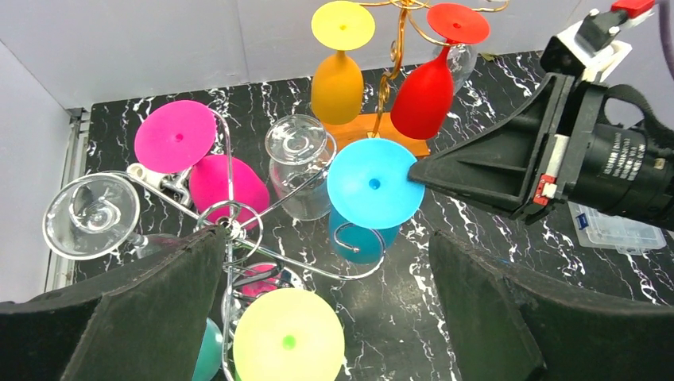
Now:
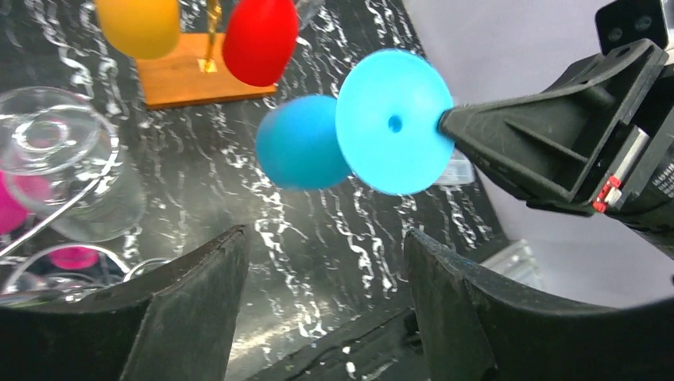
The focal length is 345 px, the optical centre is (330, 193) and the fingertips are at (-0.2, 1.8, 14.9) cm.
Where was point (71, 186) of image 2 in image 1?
[305, 175]
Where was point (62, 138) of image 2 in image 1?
[306, 146]
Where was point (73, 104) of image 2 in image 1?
[316, 127]
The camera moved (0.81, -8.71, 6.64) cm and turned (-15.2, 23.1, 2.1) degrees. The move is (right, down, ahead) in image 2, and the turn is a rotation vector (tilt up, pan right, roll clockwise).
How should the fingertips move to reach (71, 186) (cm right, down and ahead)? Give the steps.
Same point in image 1: (305, 175)
Lens distortion: small
Without the rotation = (305, 175) rotated by (15.2, -23.1, -2.1) degrees = (143, 74)
Disparity in y = 74 - 186 = -112 px
Pixels from centre = 74 - 193 = -119 px
Depth = (focal length * move down - pixels from centre * move ahead) / disparity = (345 * (-8.71) - (-119) * 6.64) / (-112) = (-3004.95 - (-790.16)) / (-112) = -2214.79 / (-112) = 19.8 cm
Right of the camera ~ -15.2 cm
Down from the camera ~ -0.4 cm
Offset = (right, down, depth) - fingertips = (-15.2, -0.4, 19.8) - (-0.2, 1.8, 14.9) = (-15.0, -2.2, 4.9) cm
Between the fingers? no
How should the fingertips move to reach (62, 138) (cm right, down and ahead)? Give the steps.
Same point in image 1: (306, 146)
Lens distortion: small
Without the rotation = (306, 146) rotated by (15.2, -23.1, -2.1) degrees = (140, 37)
Disparity in y = 37 - 138 = -101 px
Pixels from centre = 37 - 193 = -156 px
Depth = (focal length * move down - pixels from centre * move ahead) / disparity = (345 * (-8.71) - (-156) * 6.64) / (-101) = (-3004.95 - (-1035.84)) / (-101) = -1969.11 / (-101) = 19.5 cm
Right of the camera ~ -15.4 cm
Down from the camera ~ -3.2 cm
Offset = (right, down, depth) - fingertips = (-15.4, -3.2, 19.5) - (-0.2, 1.8, 14.9) = (-15.2, -5.0, 4.6) cm
Between the fingers? no
